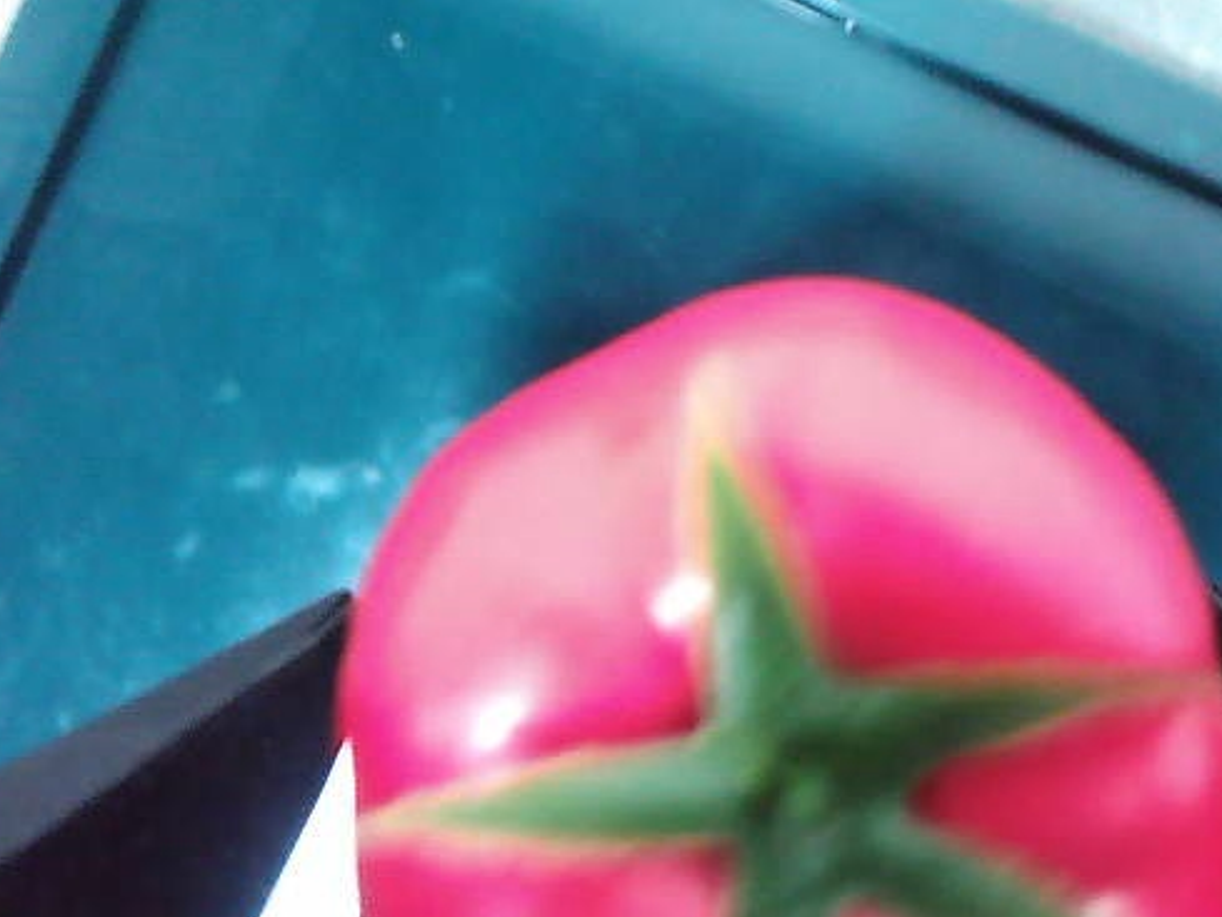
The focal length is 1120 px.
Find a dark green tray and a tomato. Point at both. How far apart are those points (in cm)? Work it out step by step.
Dark green tray: at (406, 76), depth: about 14.0 cm
Tomato: at (790, 633), depth: about 7.5 cm
Offset in the image plane: about 7.1 cm
Depth offset = 14.0 - 7.5 = 6.5 cm
Distance = sqrt(offset in the image plane^2 + depth offset^2) = sqrt(7.1^2 + 6.5^2) = 9.6 cm
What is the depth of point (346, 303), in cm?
14.1
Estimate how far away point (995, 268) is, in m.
0.138
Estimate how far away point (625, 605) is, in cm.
7.7
